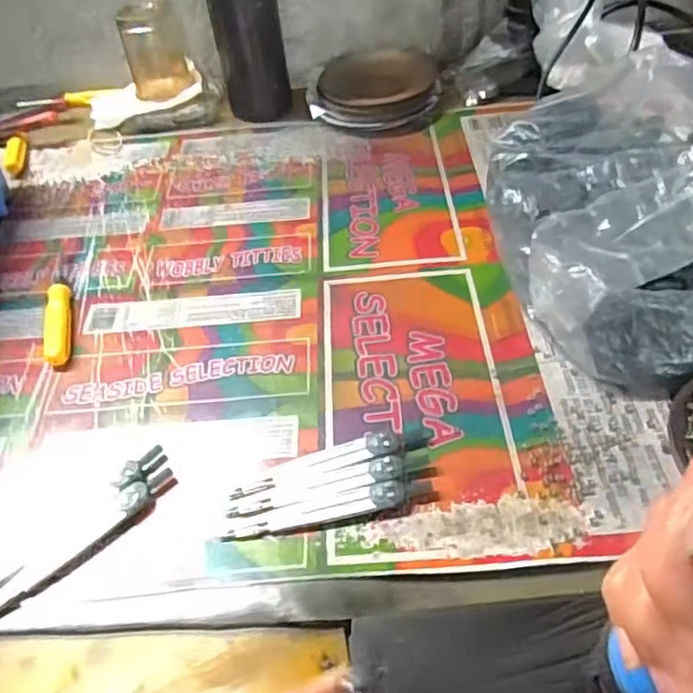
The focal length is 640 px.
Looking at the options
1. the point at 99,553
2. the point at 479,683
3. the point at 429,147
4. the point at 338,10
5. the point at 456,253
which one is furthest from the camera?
the point at 338,10

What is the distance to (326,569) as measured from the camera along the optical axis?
323 mm

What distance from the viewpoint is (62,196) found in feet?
1.895

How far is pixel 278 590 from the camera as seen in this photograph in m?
0.316

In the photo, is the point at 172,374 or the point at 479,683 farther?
the point at 172,374

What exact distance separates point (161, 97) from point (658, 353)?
53.6 centimetres

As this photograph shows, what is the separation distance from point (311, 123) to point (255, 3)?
117 millimetres

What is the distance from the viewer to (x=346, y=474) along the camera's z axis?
14.04 inches

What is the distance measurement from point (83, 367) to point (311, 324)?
0.156m

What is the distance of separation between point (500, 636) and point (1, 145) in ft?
1.974

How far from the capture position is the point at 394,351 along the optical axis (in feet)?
1.385

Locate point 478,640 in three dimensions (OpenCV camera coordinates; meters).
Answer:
(0.060, 0.133, 0.292)

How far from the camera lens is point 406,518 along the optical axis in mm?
342

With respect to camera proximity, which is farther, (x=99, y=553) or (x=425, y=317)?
(x=425, y=317)

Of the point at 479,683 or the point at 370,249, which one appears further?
the point at 370,249

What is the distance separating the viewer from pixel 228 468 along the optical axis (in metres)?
0.372

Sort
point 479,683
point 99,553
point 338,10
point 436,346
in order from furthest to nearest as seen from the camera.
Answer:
1. point 338,10
2. point 436,346
3. point 99,553
4. point 479,683

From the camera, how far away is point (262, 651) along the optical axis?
0.990ft

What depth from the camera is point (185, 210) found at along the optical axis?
54.7cm

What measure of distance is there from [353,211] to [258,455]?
0.795 feet

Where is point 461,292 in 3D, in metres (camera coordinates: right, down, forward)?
(0.083, -0.039, 0.455)

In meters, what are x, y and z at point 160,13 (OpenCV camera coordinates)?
(-0.180, -0.324, 0.613)

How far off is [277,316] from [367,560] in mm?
191
